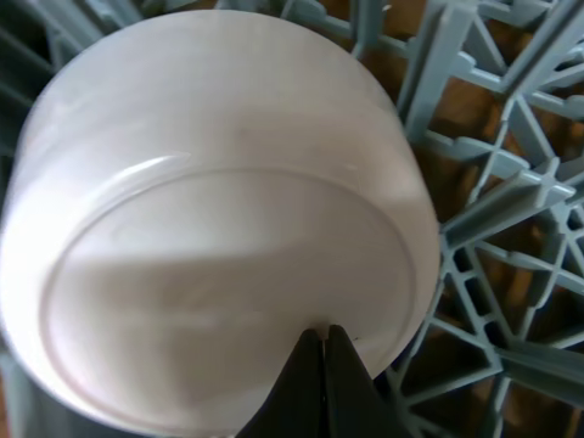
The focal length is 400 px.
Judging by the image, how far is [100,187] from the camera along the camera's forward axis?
0.079 m

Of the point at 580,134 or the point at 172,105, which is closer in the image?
the point at 172,105

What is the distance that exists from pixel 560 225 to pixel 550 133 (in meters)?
0.041

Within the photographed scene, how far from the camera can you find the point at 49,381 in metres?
0.095

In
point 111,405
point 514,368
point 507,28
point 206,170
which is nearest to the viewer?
point 206,170

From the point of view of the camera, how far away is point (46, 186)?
8.1 centimetres

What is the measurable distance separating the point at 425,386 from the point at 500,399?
0.096 ft

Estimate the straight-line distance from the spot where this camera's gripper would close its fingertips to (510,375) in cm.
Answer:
10.0

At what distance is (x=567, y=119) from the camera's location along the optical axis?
0.161 m

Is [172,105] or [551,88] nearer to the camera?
[172,105]

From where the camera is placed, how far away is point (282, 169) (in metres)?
0.080

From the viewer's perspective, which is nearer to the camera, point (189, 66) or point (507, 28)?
point (189, 66)

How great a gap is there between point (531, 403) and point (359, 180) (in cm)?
14.1

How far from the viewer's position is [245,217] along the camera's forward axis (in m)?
0.083

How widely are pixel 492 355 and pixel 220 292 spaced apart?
12.0 cm

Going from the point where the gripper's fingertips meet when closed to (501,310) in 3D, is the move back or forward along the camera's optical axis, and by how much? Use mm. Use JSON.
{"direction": "forward", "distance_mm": 63}

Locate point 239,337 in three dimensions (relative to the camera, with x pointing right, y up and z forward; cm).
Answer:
(-1.3, -2.9, 9.6)

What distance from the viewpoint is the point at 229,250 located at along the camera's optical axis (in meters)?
0.087

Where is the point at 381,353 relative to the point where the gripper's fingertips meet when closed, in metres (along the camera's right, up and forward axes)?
(0.018, -0.001, 0.009)

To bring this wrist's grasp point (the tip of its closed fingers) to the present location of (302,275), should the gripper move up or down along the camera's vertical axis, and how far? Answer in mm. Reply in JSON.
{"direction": "up", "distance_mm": 21}

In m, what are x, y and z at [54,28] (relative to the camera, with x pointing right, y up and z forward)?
(-0.118, 0.095, 0.202)

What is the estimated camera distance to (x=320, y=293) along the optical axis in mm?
94

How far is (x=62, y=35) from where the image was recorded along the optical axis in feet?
0.663

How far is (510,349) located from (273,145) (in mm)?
134

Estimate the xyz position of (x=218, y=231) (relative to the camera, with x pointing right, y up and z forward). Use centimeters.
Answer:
(-1.5, -0.3, 8.5)

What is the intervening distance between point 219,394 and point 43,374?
4.1 cm

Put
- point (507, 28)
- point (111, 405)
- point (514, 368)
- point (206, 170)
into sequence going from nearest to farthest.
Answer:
point (206, 170), point (111, 405), point (514, 368), point (507, 28)
